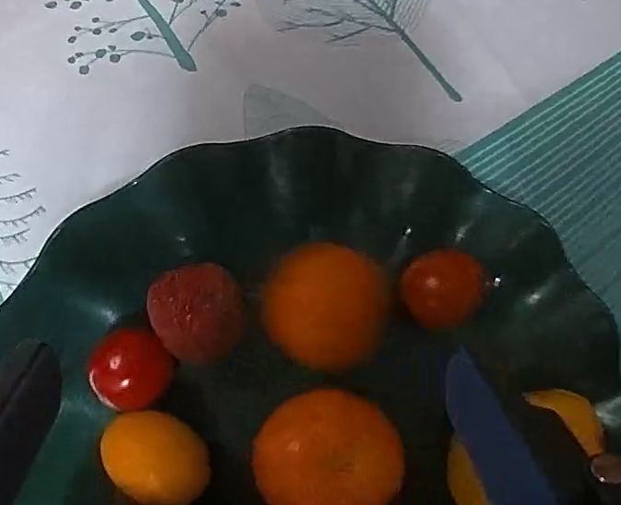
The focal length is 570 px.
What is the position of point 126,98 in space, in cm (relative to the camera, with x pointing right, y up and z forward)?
(-7.6, 6.4, 22.0)

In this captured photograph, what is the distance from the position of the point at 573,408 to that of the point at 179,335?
12.6 centimetres

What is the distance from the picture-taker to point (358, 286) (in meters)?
0.173

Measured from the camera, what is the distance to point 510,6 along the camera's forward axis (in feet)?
0.844

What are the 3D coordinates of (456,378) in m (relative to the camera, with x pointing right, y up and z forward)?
(0.031, -0.026, 0.114)

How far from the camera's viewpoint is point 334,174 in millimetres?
201

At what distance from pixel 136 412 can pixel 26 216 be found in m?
0.093

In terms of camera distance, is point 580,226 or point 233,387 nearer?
point 233,387

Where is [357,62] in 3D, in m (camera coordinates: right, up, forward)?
(0.022, 0.082, 0.237)

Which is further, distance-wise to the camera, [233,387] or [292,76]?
[292,76]

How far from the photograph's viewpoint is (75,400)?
0.178m

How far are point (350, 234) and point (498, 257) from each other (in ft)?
0.183

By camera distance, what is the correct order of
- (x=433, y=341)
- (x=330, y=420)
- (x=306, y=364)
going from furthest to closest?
1. (x=433, y=341)
2. (x=306, y=364)
3. (x=330, y=420)

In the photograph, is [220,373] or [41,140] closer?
[220,373]

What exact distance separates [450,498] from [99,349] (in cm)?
13.3

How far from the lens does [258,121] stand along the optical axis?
0.735 ft

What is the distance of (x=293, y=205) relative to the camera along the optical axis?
0.202 metres

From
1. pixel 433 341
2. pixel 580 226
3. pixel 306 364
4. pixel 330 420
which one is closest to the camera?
pixel 330 420

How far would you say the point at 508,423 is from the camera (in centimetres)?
9.2

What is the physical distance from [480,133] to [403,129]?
0.115ft

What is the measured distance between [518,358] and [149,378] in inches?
5.12

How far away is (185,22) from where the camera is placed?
0.233 m

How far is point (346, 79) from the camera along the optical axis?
0.234 metres
